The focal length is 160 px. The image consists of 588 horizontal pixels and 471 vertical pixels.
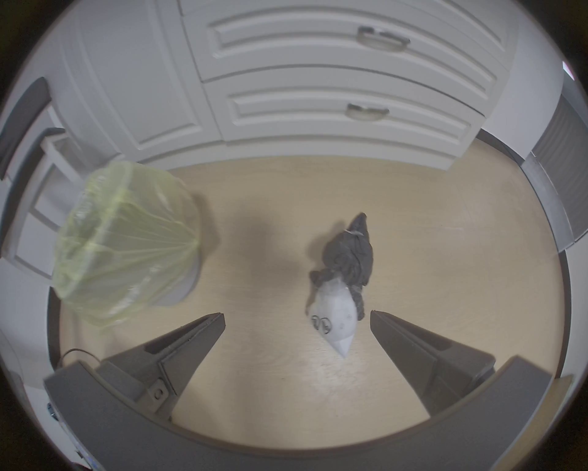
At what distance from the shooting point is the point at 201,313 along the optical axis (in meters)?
0.283

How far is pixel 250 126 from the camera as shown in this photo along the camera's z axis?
0.375m

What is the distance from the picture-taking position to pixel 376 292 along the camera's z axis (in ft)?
0.939

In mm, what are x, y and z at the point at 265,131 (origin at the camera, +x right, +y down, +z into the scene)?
(-80, -291, 390)

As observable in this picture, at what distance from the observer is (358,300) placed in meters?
0.226

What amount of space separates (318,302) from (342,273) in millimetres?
64

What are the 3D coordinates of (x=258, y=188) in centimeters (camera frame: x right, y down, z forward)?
(-9.9, -13.0, 42.3)

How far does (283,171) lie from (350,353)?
471 mm

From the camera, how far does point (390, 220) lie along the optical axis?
0.357 meters

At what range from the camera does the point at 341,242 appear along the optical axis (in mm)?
210

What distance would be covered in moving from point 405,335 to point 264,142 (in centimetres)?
51.5

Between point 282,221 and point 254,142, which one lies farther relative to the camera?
point 254,142

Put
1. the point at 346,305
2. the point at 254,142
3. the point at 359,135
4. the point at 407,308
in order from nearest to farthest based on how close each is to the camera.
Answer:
the point at 346,305
the point at 407,308
the point at 359,135
the point at 254,142

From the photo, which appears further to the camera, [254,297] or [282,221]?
[282,221]

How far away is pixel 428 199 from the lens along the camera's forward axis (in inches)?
15.05

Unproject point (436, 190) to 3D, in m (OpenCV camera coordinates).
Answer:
(0.463, -0.148, 0.398)

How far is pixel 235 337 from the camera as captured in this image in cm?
26.2

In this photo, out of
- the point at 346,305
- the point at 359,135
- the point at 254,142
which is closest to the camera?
the point at 346,305

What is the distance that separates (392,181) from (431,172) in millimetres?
209

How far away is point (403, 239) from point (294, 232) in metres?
0.263

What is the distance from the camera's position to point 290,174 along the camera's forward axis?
440mm

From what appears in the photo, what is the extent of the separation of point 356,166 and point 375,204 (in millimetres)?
146

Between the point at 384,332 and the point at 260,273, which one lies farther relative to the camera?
the point at 260,273
